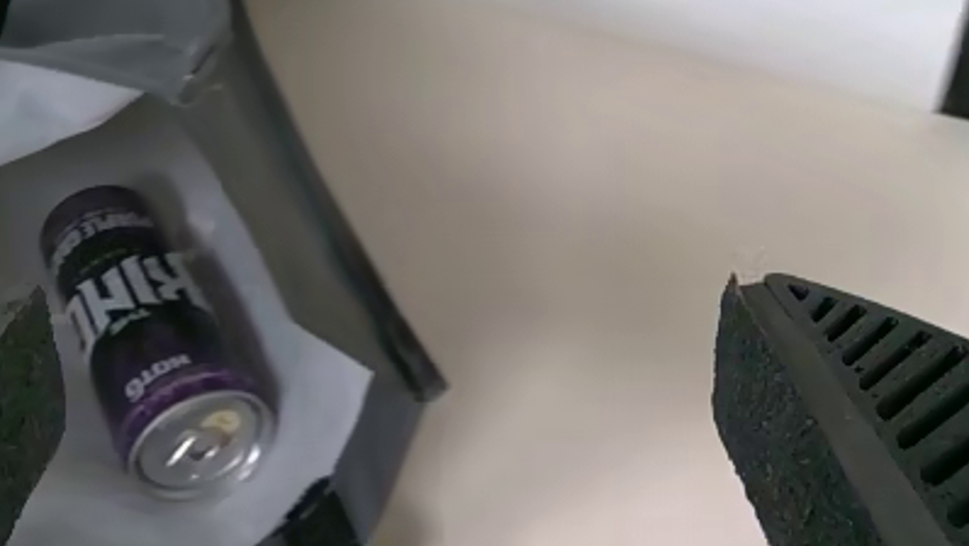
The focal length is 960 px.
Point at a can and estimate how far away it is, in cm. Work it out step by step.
Position in the image: (188, 415)
Endpoints: (90, 375), (211, 307)
Size in the image = √((211 − 90)² + (375 − 307)²) = 139 px
Physical size ≈ 5.2 cm
Distance from the camera = focal length × physical size ÷ size in the image = 960 × 5.2 ÷ 139 = 35.9 cm
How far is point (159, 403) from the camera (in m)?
0.343
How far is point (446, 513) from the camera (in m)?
0.375
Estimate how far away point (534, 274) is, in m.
0.424
